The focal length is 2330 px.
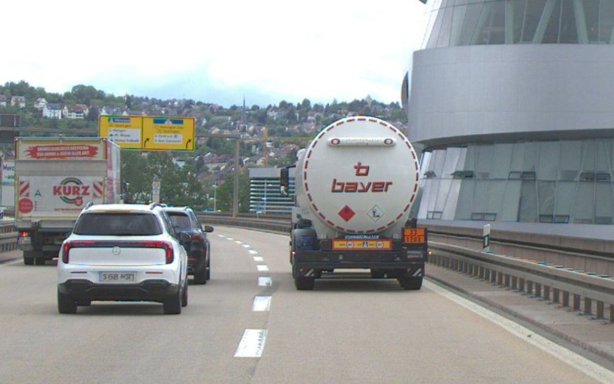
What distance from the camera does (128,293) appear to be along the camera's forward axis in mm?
33849

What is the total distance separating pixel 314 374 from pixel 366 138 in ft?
73.4

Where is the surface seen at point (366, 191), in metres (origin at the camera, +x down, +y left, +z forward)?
(-0.01, -1.12, 44.15)

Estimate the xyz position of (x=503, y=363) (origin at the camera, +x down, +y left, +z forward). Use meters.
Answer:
(1.73, -2.00, 23.68)

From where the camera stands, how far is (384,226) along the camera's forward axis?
4443 cm

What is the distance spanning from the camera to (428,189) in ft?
145

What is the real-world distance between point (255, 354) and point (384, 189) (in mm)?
19551

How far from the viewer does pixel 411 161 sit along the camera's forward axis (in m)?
44.2

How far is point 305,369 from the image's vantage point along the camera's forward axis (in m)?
22.5

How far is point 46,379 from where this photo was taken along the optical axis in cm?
2081

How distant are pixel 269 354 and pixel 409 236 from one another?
19.4 m

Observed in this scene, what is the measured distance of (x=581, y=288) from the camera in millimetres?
37456

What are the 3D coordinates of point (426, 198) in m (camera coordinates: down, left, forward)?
(0.12, -2.26, 44.12)

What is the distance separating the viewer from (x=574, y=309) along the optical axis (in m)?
34.2

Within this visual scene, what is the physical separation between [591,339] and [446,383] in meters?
7.30

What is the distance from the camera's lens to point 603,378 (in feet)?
70.6
